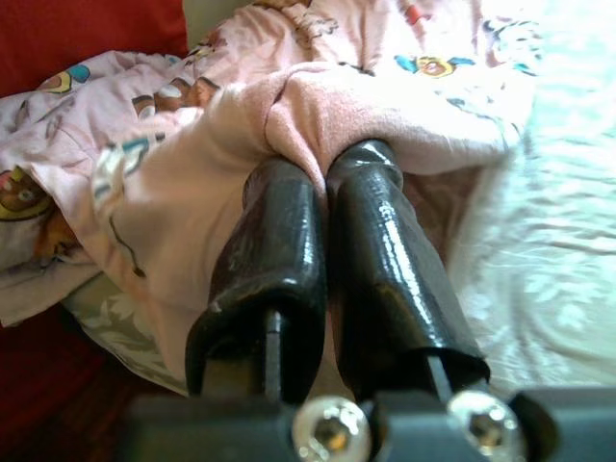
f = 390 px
How far from the camera would you say pixel <578, 101> is? Round it. -> roughly 0.61 metres
Is pixel <396, 112> farther from the camera than pixel <448, 63>? (Y/N) -> N
Along the viewing direction, how far away is pixel <513, 387>? Round it. -> roughly 0.35 metres
Is pixel <55, 48> at a shallower depth than pixel <327, 445>? (Y/N) -> N
What's the camera's distance to pixel <428, 448>? Round it. -> roughly 0.05 metres
How far is pixel <428, 448> away from pixel <396, 112>? Round it. -> roughly 0.07 metres
What is the Euclidean distance between pixel <327, 445> and pixel <55, 48>? Round it. -> roughly 0.75 metres
